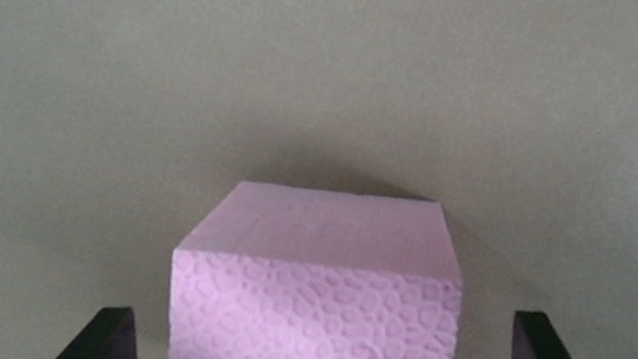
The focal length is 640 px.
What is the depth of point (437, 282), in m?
0.131
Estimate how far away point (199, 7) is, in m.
0.189
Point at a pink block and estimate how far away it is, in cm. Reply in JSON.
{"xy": [316, 300], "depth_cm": 13.2}
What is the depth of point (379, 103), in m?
0.190
